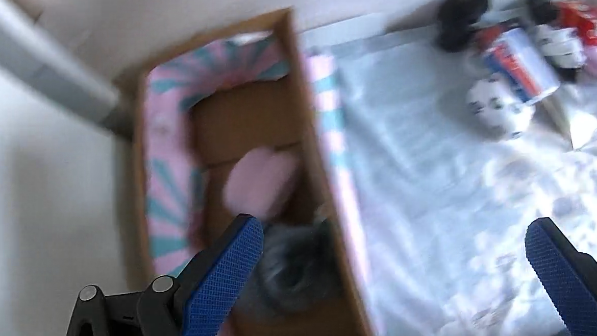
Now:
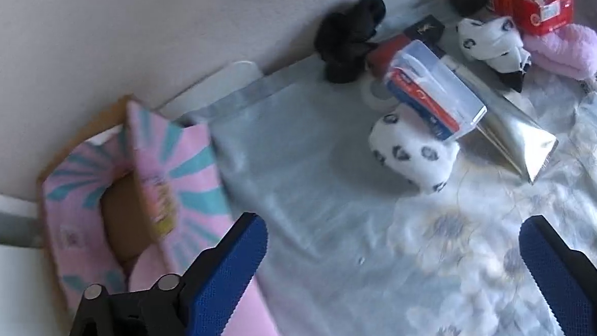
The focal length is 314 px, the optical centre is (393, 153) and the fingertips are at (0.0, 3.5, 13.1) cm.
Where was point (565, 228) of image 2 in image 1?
[596, 192]
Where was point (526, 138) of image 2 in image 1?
[574, 118]
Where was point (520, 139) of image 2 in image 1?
[570, 118]
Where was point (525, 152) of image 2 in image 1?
[573, 128]
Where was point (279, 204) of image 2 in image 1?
[388, 131]
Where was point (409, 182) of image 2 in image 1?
[496, 127]
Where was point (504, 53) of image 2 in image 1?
[567, 53]
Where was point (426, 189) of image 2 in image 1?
[508, 134]
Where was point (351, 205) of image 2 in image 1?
[447, 141]
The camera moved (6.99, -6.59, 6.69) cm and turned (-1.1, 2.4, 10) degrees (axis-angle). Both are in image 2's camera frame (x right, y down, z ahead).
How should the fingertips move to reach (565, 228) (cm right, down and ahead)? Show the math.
Same point in image 1: (596, 192)
Lens distortion: too large to triangulate
Depth by eye ~ 23.2 cm
Right of the camera ~ 14.5 cm
Down from the camera ~ 6.3 cm
From the fingertips = (right, down, depth) - fingertips = (14.5, 6.3, 23.2) - (0.0, 3.5, 13.1) = (14.5, 2.8, 10.1) cm
Would closing now pinch that exact spot? no
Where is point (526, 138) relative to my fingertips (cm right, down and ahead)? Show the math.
Same point in image 1: (574, 118)
Lens distortion: too large to triangulate
Depth by eye ~ 23.8 cm
Right of the camera ~ 10.7 cm
Down from the camera ~ -1.2 cm
From the fingertips = (right, down, depth) - fingertips = (10.7, -1.2, 23.8) - (0.0, 3.5, 13.1) = (10.7, -4.7, 10.7) cm
Would closing now pinch that exact spot? no
